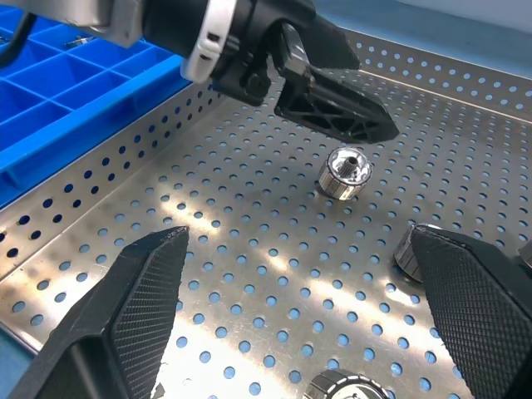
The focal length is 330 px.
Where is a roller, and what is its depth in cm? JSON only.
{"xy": [346, 170], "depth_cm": 25.5}
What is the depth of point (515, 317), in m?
0.061
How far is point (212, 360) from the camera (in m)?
0.182
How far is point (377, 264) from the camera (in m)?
0.230
